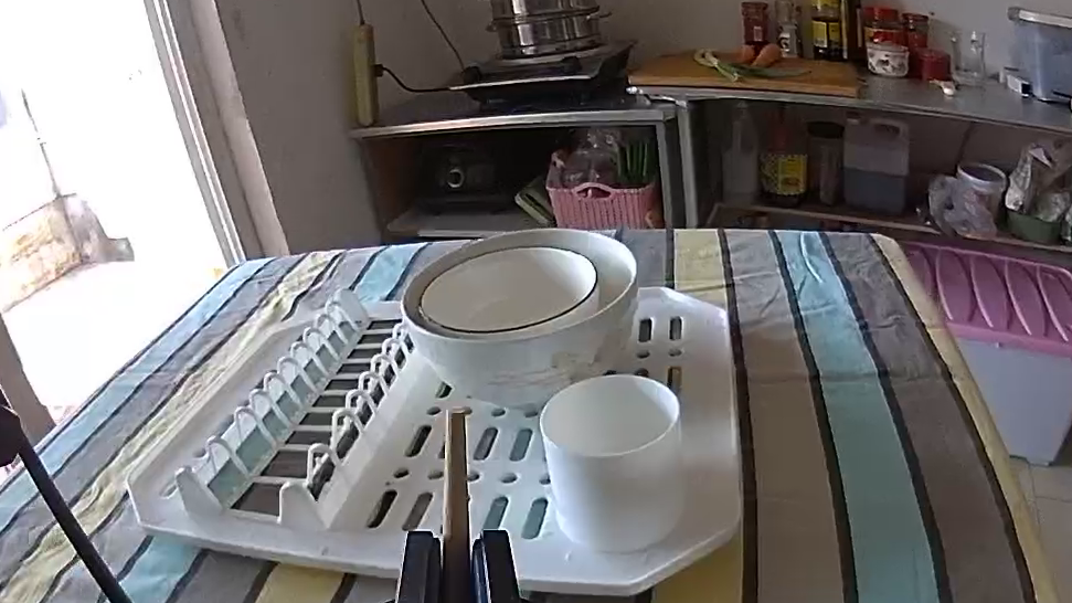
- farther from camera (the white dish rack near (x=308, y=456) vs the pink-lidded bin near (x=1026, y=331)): pink-lidded bin
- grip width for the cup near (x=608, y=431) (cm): 6.2
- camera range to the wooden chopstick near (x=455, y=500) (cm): 13.5
